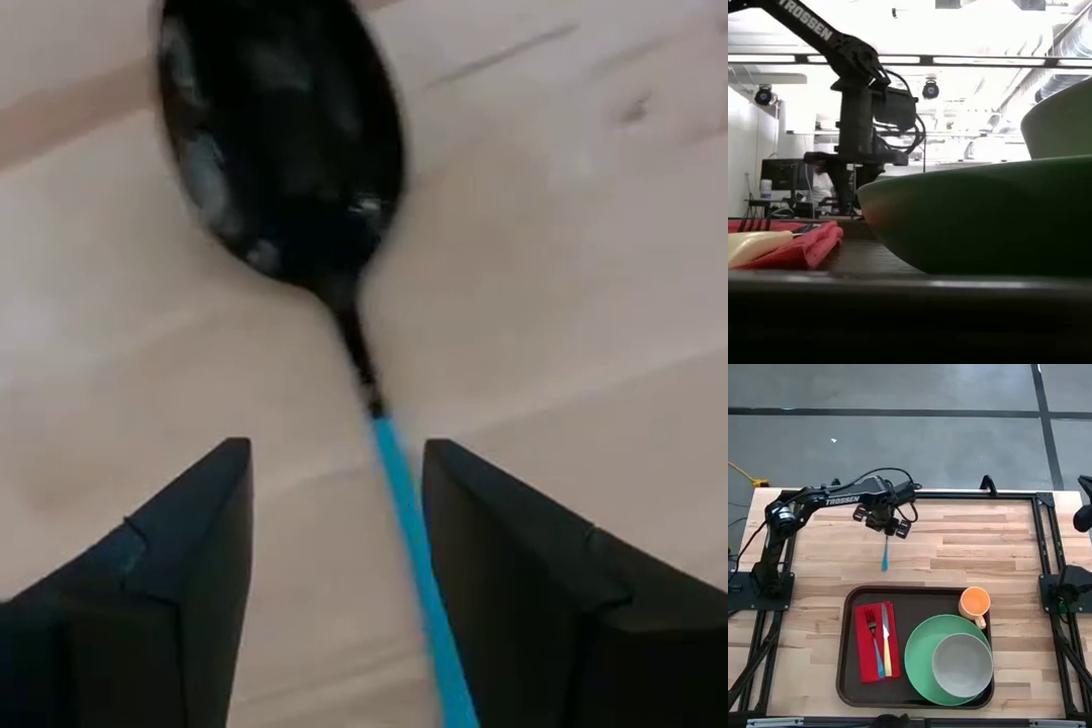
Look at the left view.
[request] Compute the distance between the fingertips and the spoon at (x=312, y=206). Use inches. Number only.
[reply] 1.7
